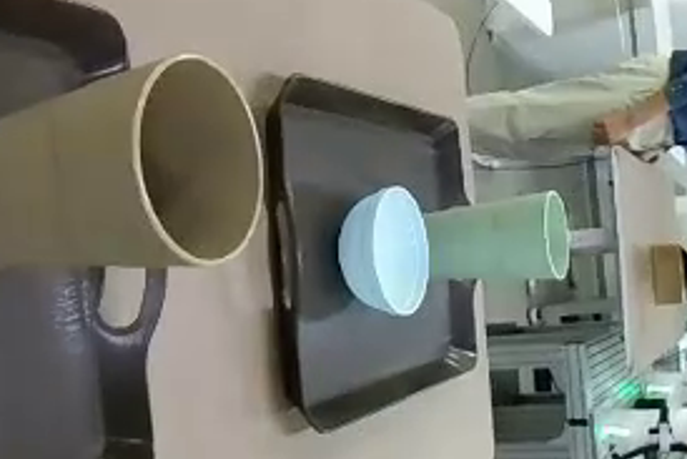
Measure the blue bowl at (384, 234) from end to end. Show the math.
Real size ≈ 10.3 cm
Edge pixels: (383, 189), (383, 312)
Size in pixels = 312 - 189 = 123 px
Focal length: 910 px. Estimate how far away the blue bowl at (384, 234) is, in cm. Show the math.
Distance = focal length × real size / size in pixels = 910 × 10.3 / 123 = 76.2 cm
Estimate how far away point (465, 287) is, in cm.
104.3
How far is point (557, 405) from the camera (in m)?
2.66
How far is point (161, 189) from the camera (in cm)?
41.1
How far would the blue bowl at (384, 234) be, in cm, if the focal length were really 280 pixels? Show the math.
Distance = focal length × real size / size in pixels = 280 × 10.3 / 123 = 23.4 cm
